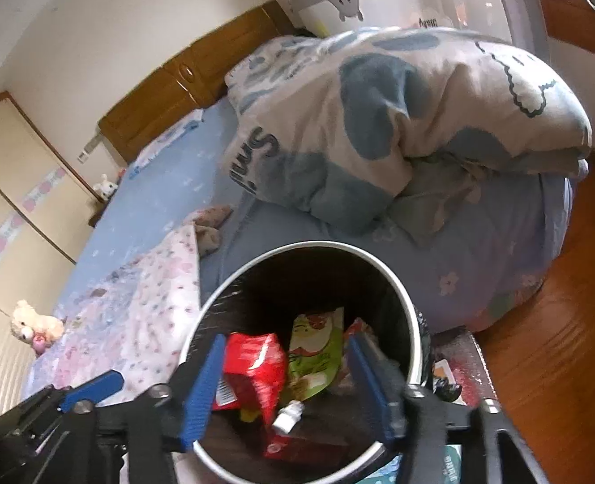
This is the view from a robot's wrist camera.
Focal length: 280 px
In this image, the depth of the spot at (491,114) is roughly 22.3 centimeters.
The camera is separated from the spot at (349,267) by 22.5 centimeters.
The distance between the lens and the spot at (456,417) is 6.3 centimeters.
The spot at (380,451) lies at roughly 11.5 centimeters from the camera.
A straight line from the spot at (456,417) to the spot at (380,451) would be 7.9 centimeters long.
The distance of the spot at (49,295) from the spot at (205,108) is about 184.5 centimeters.
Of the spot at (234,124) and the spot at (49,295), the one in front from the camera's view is the spot at (234,124).
